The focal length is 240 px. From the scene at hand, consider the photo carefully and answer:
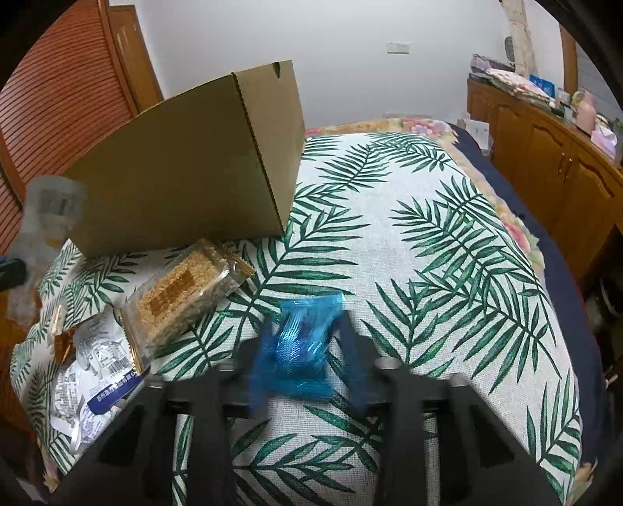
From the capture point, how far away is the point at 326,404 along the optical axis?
0.10 m

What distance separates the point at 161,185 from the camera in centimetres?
14.8

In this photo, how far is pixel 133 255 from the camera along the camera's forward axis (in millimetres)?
214

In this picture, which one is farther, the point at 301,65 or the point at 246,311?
the point at 301,65

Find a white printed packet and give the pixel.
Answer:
(94, 374)

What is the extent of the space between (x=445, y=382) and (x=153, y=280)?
0.19m

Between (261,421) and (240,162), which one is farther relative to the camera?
(240,162)

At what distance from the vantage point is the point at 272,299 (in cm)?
14.9

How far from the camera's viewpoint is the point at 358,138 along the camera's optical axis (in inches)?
11.66

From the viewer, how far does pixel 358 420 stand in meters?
0.09

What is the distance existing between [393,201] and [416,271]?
0.248ft

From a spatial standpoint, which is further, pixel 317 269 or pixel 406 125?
pixel 406 125

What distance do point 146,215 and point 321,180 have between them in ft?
0.56

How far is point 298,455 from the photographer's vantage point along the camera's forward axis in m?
0.08

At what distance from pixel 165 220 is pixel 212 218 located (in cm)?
4.6

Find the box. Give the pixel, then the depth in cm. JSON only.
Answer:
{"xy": [195, 175], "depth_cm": 14.2}

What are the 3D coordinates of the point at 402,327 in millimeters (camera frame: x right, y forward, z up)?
(53, 119, -38)

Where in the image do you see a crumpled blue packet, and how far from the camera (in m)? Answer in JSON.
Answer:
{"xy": [304, 343], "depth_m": 0.103}

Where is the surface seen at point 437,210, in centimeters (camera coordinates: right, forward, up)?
(11.0, 17.4, 3.9)

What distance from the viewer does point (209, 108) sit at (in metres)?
0.11
